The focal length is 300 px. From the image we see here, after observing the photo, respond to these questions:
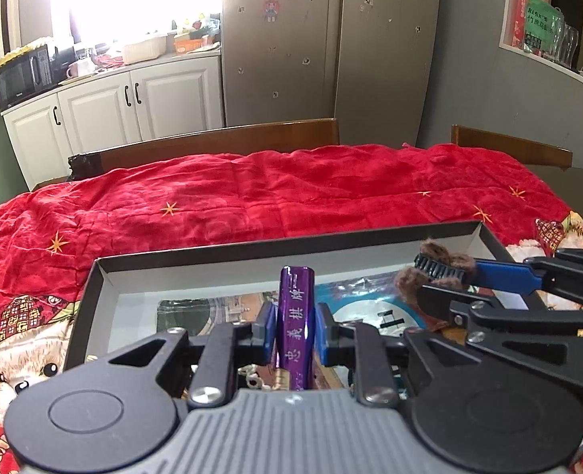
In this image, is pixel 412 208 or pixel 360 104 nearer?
pixel 412 208

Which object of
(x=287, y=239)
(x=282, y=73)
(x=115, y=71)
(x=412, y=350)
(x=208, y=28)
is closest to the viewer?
(x=412, y=350)

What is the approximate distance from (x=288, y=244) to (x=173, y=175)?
192mm

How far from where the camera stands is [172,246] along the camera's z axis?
0.249 metres

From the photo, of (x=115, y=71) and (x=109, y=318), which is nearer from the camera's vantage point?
(x=109, y=318)

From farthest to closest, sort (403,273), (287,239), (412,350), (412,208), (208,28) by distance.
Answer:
(208,28) → (412,208) → (287,239) → (403,273) → (412,350)

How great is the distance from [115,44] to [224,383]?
189.3 centimetres

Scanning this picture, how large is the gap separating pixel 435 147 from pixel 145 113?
54.90 inches

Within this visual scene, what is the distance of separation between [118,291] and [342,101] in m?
1.163

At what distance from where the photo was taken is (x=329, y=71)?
103.6cm

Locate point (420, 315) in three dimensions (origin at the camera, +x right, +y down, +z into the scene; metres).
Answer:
(0.091, 0.056, 0.193)

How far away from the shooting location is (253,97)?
1060 mm

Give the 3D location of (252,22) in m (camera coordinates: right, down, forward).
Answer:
(-0.141, -0.768, 0.858)

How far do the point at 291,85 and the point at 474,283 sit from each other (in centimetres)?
108.9

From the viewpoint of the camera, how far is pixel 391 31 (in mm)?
954

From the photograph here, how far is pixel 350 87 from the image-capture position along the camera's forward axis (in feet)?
3.586

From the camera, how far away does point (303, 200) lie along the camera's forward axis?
0.990 feet

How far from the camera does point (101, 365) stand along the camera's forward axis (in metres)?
0.062

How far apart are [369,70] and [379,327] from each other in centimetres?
117.2

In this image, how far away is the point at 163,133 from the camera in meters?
1.399

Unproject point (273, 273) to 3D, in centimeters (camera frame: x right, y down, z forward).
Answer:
(-1.3, 2.6, 20.9)

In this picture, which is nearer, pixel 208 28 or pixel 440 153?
pixel 440 153

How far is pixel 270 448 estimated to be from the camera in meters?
0.044
